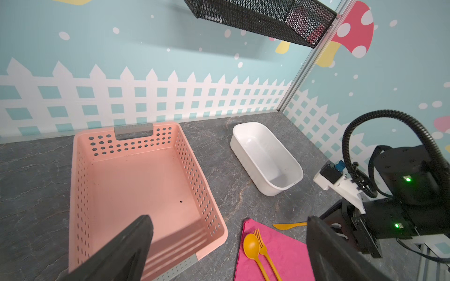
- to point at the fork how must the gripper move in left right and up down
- Right: 0.083 meters / down: 0.289 meters
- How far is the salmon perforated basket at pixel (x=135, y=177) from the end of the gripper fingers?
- 0.357 meters
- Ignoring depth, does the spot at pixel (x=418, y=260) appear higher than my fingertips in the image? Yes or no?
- No
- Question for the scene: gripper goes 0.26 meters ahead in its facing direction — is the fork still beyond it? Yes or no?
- No
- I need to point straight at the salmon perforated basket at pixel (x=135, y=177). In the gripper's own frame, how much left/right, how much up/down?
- Left: 0.217 meters / down: 0.161 meters
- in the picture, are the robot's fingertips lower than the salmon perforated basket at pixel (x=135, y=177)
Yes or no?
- Yes
